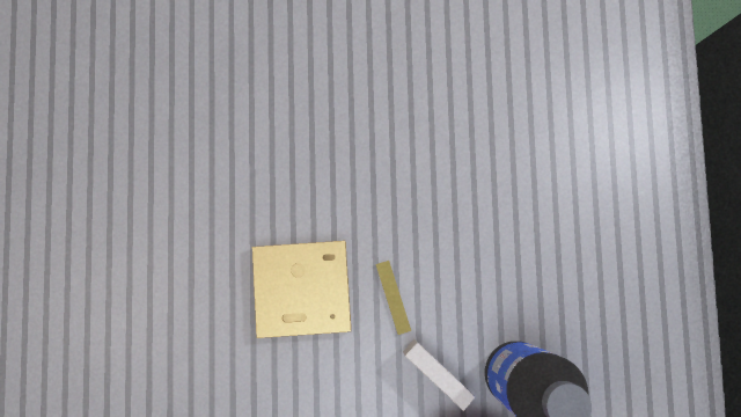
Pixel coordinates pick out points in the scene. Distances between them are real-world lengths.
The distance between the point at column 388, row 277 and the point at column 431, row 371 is 9 cm.
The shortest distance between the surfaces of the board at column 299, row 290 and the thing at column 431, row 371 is 5 cm.
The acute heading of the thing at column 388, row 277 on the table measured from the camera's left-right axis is 72 degrees.
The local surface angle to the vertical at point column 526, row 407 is 28 degrees.
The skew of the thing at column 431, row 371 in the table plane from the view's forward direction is 52 degrees.
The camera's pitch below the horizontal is 84 degrees.
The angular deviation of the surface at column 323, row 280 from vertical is 90 degrees.
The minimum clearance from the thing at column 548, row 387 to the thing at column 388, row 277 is 7 cm.
